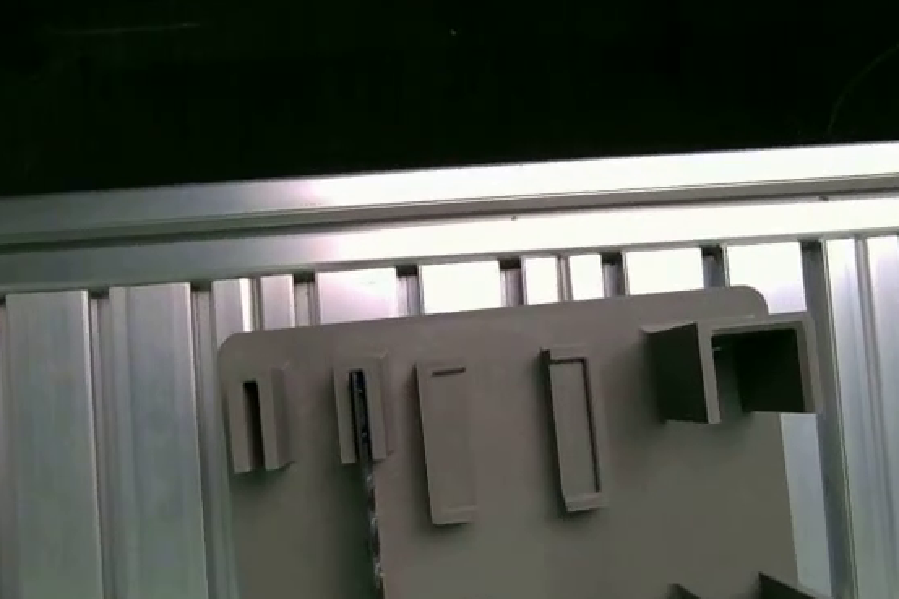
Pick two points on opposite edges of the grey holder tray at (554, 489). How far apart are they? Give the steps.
Physical span: about 20.6 cm
Opposite edges: (239, 562), (789, 514)
Apparent span = sqrt((789 - 239)^2 + (562 - 514)^2) = 552 px
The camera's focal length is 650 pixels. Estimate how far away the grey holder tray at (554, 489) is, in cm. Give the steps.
Distance = focal length * physical span / apparent span = 650 * 20.6 / 552 = 24.3 cm
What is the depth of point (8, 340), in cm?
24.2
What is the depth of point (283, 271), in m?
0.245
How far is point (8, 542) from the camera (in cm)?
24.0
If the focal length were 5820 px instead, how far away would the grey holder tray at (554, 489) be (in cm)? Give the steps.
Distance = focal length * physical span / apparent span = 5820 * 20.6 / 552 = 217.2 cm
